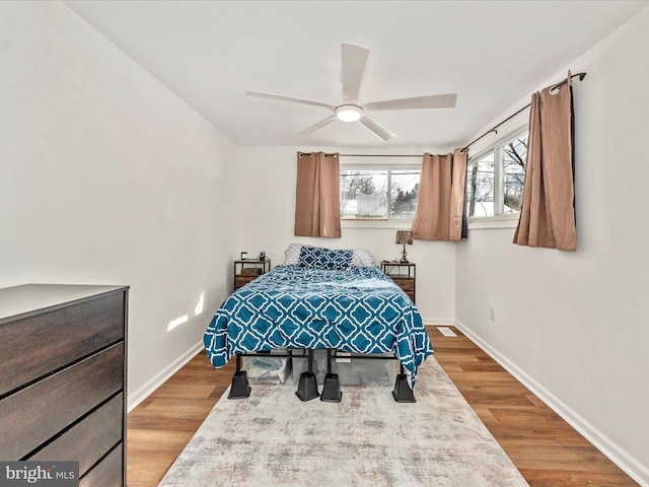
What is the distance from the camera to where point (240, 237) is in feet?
14.2

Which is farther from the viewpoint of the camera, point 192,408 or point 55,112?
point 192,408

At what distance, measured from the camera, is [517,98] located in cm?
268

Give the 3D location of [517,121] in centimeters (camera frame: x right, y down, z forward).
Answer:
(170, -108, 277)

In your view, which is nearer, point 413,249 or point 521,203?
point 521,203

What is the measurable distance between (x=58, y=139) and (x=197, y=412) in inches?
69.9

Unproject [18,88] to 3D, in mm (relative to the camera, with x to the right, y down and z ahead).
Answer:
(-1350, -683, 1388)

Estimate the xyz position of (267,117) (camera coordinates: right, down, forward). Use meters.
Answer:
(-0.58, -1.27, 3.16)

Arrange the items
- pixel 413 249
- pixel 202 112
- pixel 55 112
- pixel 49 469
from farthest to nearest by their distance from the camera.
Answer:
1. pixel 413 249
2. pixel 202 112
3. pixel 55 112
4. pixel 49 469

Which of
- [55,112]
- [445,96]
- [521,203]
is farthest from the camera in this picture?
[521,203]

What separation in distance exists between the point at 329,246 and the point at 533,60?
284 centimetres

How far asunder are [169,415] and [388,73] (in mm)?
2769

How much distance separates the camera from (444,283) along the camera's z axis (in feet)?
13.8

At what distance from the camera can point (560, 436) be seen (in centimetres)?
184

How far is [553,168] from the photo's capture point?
210 centimetres

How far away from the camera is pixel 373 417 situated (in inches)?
78.7

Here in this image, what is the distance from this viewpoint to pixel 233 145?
413cm

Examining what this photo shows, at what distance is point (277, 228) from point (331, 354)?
92.1 inches

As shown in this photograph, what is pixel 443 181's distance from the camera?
4.07 meters

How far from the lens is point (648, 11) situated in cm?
157

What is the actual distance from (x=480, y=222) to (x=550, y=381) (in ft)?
5.77

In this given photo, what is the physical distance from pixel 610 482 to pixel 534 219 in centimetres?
150

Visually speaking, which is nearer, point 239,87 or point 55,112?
point 55,112
